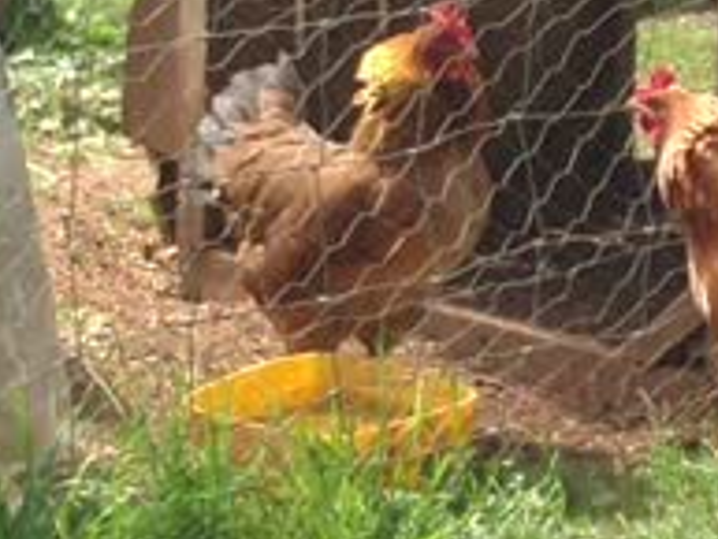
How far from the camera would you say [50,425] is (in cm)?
577

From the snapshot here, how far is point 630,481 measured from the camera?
6.33 m

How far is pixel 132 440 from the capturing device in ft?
18.9

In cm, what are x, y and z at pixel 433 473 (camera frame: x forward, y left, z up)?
(601, -13, -35)

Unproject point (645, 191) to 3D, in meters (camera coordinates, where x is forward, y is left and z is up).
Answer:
(7.90, -0.65, 0.18)

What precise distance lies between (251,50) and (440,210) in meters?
1.30

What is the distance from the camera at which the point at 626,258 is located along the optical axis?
7.72 metres

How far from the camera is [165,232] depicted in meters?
8.04

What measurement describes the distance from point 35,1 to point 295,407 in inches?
140

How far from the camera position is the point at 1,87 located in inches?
227

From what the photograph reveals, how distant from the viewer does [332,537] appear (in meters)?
5.69

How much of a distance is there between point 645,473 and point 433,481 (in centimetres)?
56

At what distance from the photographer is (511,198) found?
8.00m

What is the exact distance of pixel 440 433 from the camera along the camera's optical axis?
6110 millimetres

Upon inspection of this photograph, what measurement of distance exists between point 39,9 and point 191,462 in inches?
160

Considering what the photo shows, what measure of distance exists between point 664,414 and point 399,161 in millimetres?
711

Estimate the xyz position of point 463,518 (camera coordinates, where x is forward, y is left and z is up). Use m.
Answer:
(5.93, -0.18, -0.42)
